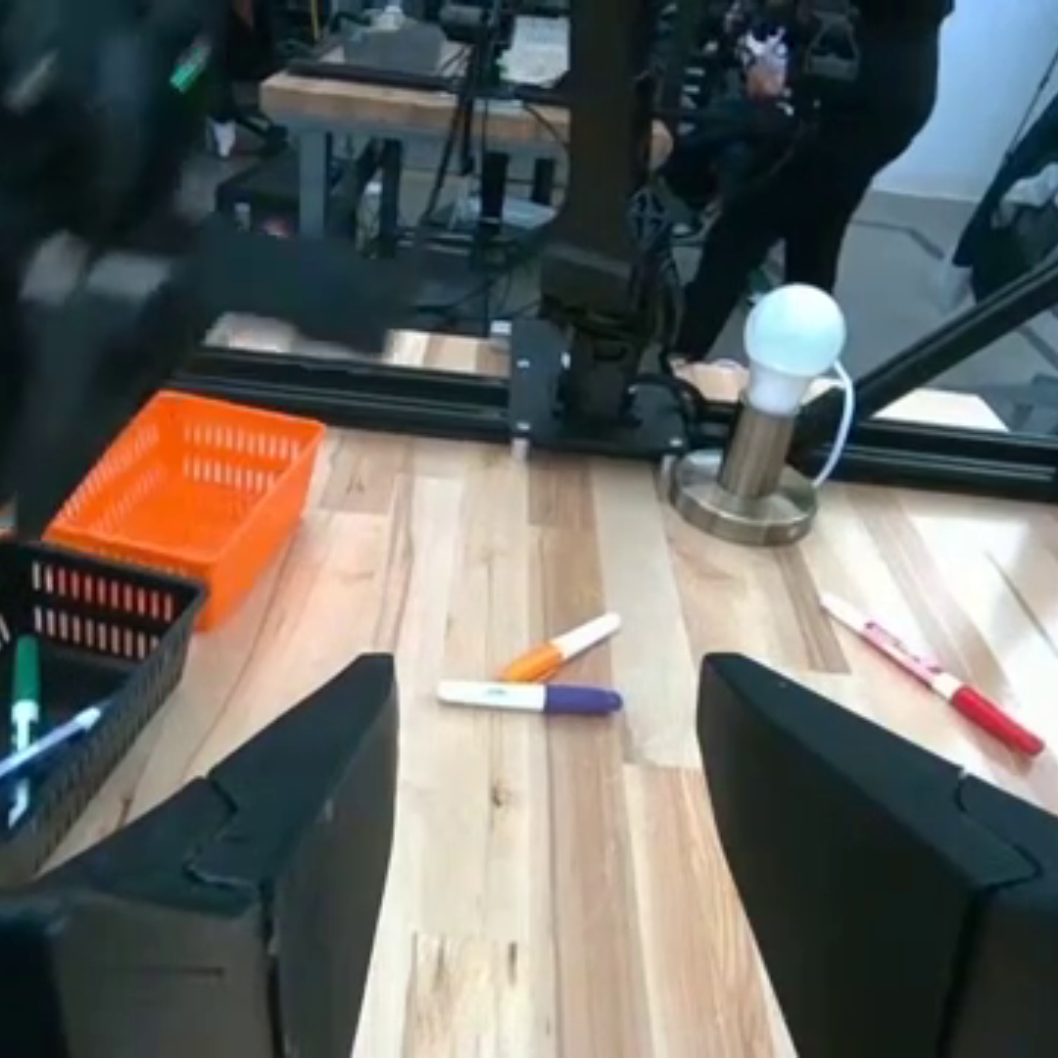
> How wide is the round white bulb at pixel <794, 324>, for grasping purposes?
about 54 millimeters
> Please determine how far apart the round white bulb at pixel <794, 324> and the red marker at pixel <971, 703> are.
about 230 millimeters
